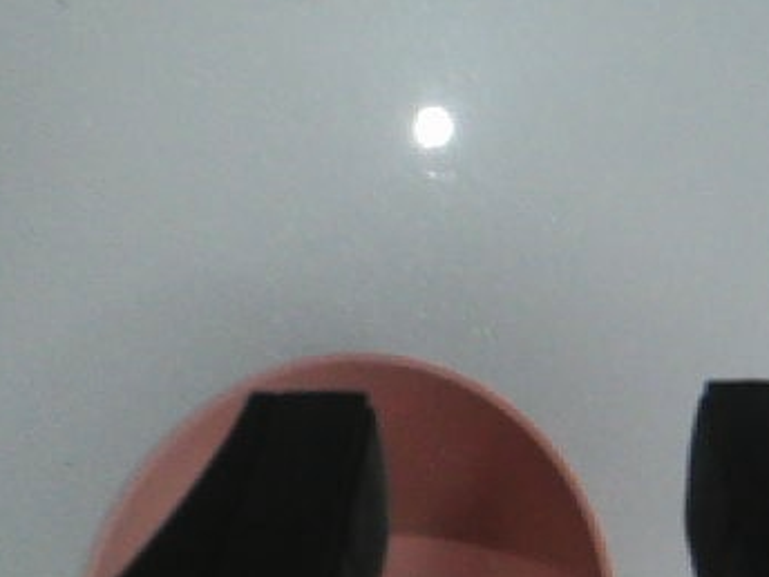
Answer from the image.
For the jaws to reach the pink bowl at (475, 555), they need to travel 14 mm left, 140 mm down and 155 mm forward.
